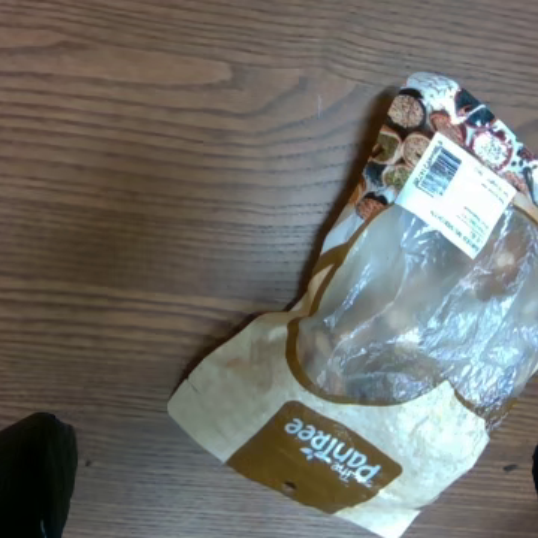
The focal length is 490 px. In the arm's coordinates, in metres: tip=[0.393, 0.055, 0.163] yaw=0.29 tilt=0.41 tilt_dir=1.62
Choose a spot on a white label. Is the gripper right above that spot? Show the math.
White label: pixel (456, 195)
Where the gripper would land: (268, 316)
Offset right in the image ≈ 0.082 m
Offset up in the image ≈ 0.061 m
Image right, in the arm's axes = (cos(yaw), sin(yaw)) = (cos(0.29), sin(0.29)) = (0.958, 0.286)
Image up, in the arm's axes = (-sin(yaw), cos(yaw)) = (-0.286, 0.958)
Move = offset right × image right + offset up × image up = 0.082 × (0.958, 0.286) + 0.061 × (-0.286, 0.958) = (0.061, 0.082) m
New position = tip + move = (0.393, 0.055) + (0.061, 0.082) = (0.454, 0.137) m
Length of the move = √(0.061² + 0.082²) = 0.102 m
Lined up (within 0.02 m)? 0.102 ≥ 0.02, so no
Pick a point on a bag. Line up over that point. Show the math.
Bag: pixel (347, 402)
Where the gripper would land: (268, 316)
Offset right in the image ≈ 0.035 m
Offset up in the image ≈ -0.033 m
Image right, in the arm's axes = (cos(yaw), sin(yaw)) = (cos(0.29), sin(0.29)) = (0.958, 0.286)
Image up, in the arm's axes = (-sin(yaw), cos(yaw)) = (-0.286, 0.958)
Move = offset right × image right + offset up × image up = 0.035 × (0.958, 0.286) + (-0.033) × (-0.286, 0.958) = (0.043, -0.022) m
New position = tip + move = (0.393, 0.055) + (0.043, -0.022) = (0.436, 0.033) m
Length of the move = √(0.043² + (-0.022)²) = 0.048 m
Lined up before the move (within 0.02 m)? 0.048 ≥ 0.02, so no
